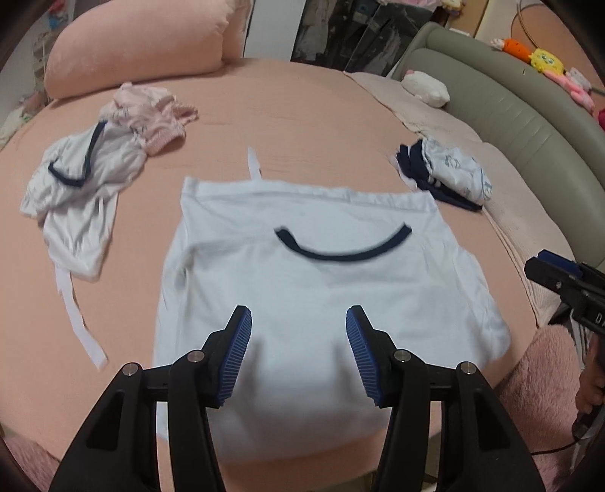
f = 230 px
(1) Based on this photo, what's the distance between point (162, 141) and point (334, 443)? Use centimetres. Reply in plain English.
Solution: Looks like 41.0 centimeters.
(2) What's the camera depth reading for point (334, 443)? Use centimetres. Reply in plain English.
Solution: I'd say 12.7 centimeters.
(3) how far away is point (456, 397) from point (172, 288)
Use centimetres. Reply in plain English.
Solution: I get 20.1 centimeters.
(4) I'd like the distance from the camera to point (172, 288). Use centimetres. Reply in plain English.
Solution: 17.6 centimeters.
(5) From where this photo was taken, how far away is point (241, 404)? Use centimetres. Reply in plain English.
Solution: Point (241, 404) sits about 12.9 centimeters away.
